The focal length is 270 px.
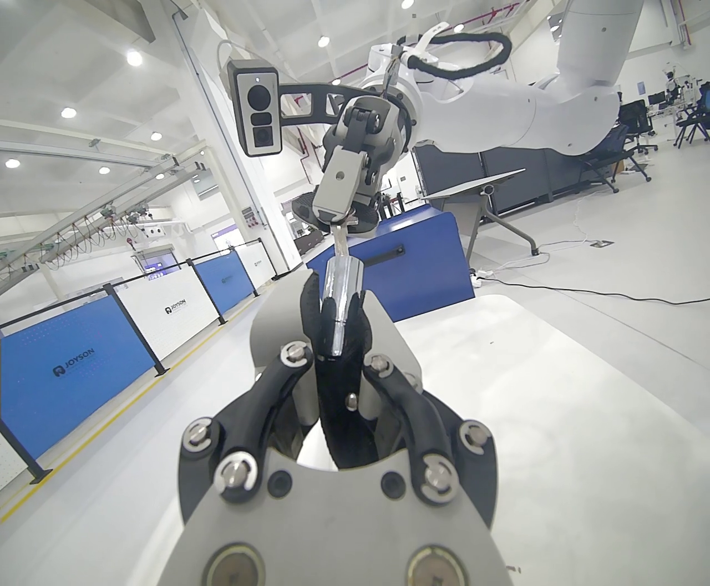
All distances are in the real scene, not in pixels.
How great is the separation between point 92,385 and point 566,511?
3.520 metres

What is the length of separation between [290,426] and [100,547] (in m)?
1.782

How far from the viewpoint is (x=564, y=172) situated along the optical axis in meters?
3.569

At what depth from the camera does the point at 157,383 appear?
2837 mm

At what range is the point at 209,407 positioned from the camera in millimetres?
1917

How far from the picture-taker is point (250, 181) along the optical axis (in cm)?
584.7

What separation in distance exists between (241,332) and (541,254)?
339.0 cm

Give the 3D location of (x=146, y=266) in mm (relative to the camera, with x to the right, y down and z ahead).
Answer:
(-4475, -717, 5988)

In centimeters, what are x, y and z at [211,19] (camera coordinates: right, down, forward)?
(-200.5, -434.2, 377.4)

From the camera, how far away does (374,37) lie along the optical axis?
537.0 cm

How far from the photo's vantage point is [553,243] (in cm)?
232.8

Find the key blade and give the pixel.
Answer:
[339, 244]

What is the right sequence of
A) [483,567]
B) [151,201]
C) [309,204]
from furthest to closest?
[151,201]
[309,204]
[483,567]

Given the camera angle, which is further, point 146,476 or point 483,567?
point 146,476

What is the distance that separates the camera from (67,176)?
4.682 metres

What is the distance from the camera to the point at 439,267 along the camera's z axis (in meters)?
0.667

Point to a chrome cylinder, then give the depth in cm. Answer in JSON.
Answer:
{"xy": [343, 299], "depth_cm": 12.3}

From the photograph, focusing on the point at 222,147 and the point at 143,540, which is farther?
the point at 222,147

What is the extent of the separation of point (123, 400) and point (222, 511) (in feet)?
11.922
